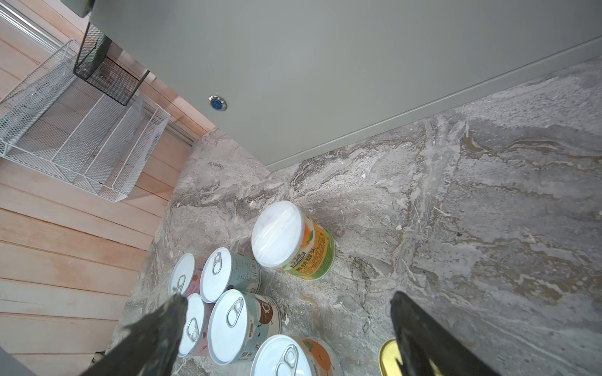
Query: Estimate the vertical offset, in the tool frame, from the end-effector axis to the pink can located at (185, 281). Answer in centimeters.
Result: Shift 21.9 centimeters down.
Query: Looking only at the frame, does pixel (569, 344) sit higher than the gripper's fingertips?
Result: No.
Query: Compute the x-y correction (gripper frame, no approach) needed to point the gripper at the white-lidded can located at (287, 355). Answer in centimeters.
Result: It's 0.3 centimeters right and 14.0 centimeters down.
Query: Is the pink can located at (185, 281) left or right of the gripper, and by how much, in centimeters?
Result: Estimate: 17.2 centimeters left.
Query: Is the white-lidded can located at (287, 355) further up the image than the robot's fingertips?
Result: No.
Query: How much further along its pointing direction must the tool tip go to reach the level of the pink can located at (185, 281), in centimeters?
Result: Around 19.6 centimeters to go.
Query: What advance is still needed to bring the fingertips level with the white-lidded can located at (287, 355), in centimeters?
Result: I'd say 4.8 centimeters.
